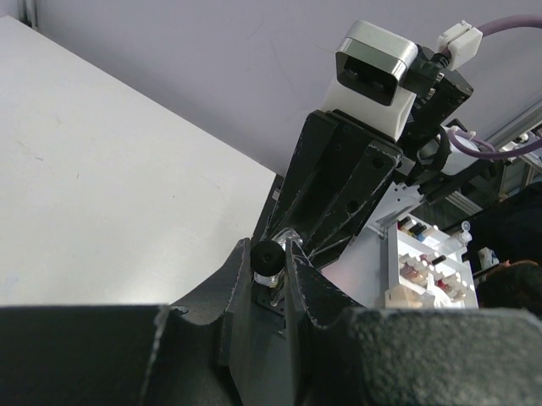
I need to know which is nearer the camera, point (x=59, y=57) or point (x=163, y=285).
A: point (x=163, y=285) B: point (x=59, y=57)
A
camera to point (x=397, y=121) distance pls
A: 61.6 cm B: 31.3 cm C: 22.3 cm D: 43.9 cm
C
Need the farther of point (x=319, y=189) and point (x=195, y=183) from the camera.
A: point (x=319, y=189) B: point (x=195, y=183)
B
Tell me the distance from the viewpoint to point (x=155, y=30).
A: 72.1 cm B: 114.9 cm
A
